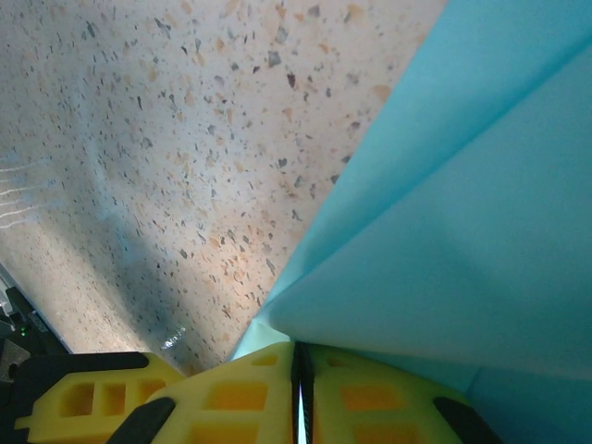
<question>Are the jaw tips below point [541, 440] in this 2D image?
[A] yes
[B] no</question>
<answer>[B] no</answer>
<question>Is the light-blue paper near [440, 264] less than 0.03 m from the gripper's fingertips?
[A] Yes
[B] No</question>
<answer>[B] No</answer>
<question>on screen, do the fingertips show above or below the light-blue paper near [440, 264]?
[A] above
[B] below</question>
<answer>[B] below</answer>
